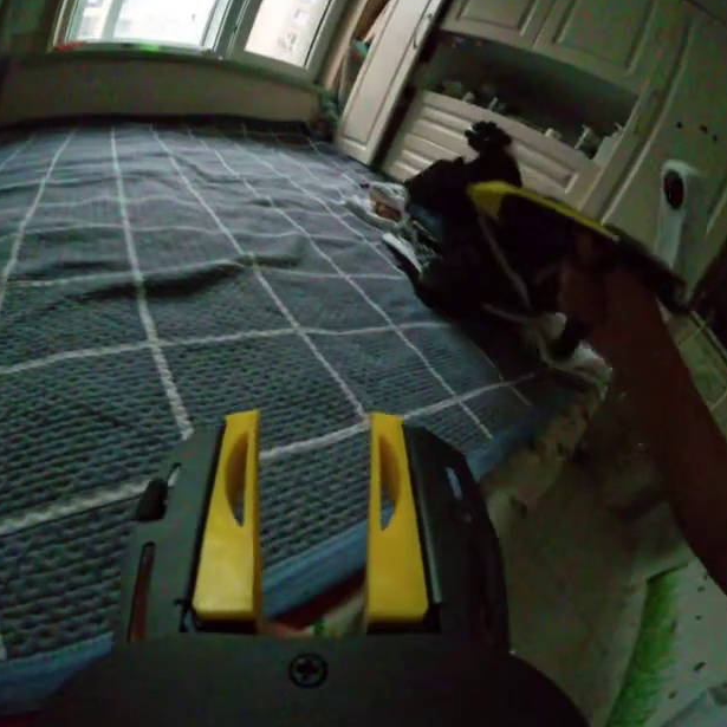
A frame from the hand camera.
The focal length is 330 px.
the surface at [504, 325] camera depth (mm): 1090
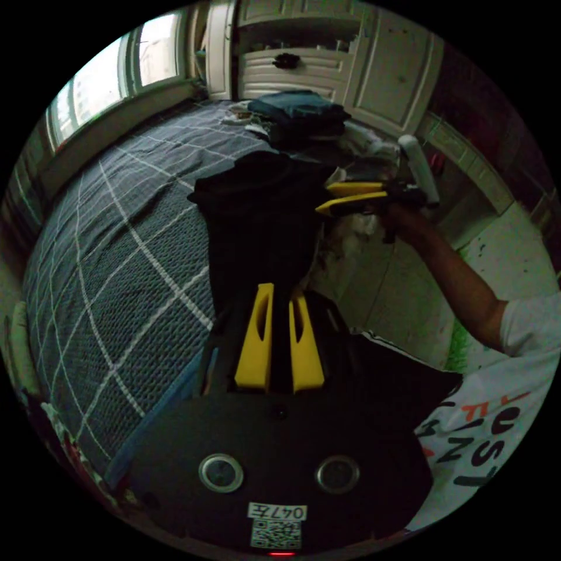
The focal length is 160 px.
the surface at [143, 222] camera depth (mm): 410
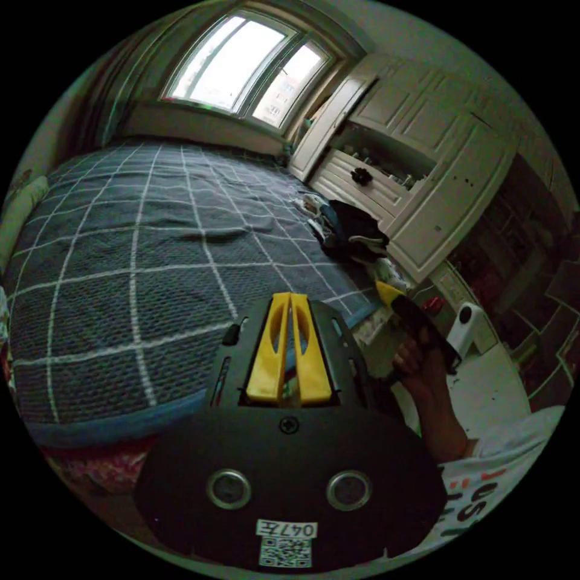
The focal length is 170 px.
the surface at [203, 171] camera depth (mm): 1045
